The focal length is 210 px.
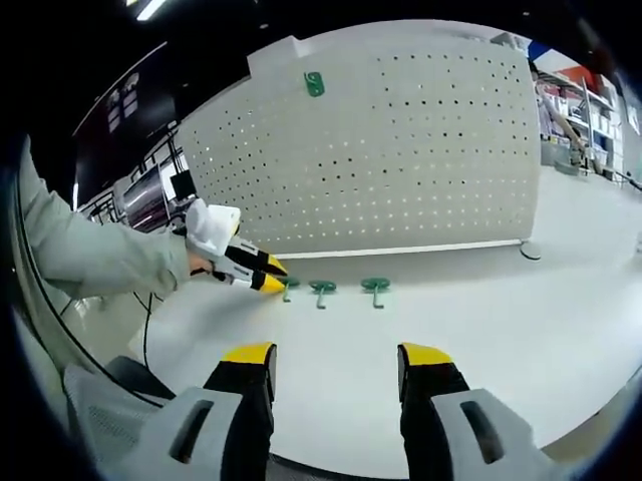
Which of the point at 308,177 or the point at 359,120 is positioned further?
the point at 308,177

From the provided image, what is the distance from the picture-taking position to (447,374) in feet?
0.209

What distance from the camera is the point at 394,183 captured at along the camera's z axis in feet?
1.039

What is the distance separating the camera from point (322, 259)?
1.386 ft

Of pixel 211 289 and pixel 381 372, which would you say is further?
pixel 211 289

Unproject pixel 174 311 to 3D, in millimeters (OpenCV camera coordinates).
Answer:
(-363, 148, 369)

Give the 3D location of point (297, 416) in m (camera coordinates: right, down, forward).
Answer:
(-0.037, 0.178, 0.167)

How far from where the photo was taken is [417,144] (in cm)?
27.3

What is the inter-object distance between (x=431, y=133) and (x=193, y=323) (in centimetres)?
52.8

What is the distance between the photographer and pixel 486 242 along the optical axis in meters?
0.323

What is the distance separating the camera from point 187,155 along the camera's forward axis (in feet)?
1.232

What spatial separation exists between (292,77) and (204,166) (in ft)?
0.885

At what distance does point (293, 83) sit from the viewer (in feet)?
0.848

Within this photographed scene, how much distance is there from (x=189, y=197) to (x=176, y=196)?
7.96 inches

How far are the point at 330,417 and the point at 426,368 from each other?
15.7cm

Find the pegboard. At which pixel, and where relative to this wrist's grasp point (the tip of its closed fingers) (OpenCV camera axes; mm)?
[316,85], offset (-36, -301, 127)

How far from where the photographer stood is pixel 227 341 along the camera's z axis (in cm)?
27.7
